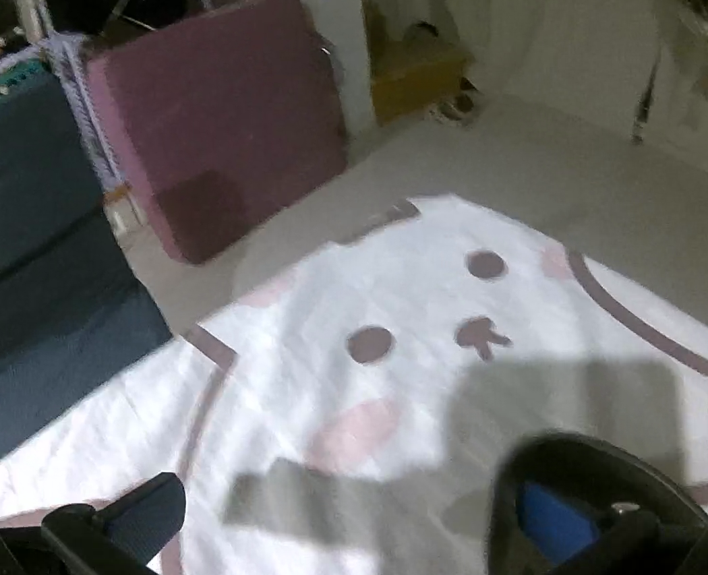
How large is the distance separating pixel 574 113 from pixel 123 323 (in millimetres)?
2179

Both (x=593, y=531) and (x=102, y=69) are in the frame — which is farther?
(x=102, y=69)

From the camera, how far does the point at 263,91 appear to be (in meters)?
1.57

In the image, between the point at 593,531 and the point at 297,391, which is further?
the point at 297,391

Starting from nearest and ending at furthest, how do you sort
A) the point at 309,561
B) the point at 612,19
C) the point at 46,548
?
the point at 46,548 → the point at 309,561 → the point at 612,19

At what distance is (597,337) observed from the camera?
0.23 meters

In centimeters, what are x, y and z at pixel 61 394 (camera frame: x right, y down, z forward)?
(-46.2, 15.4, 68.6)

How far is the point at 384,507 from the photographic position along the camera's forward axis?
7.27 inches

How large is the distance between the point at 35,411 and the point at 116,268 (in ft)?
0.93

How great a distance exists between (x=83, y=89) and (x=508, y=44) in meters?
1.92

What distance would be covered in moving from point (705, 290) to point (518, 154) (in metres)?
0.94

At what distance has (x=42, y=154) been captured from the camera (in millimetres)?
639

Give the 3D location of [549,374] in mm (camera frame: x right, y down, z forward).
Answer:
(92, 39, 222)

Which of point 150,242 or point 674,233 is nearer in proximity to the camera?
point 674,233

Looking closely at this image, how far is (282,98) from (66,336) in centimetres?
115.9

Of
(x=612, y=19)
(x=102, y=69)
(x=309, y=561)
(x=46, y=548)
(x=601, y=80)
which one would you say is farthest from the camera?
(x=601, y=80)

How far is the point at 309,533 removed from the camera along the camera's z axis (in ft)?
0.59

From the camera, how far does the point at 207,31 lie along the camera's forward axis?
1.34m

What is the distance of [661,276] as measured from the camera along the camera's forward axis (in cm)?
135.7

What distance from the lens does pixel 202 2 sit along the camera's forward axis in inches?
56.94

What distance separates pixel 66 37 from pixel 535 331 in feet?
5.11

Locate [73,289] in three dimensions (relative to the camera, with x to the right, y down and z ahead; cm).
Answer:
(-48.3, -1.1, 78.0)

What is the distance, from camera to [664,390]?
20.5cm
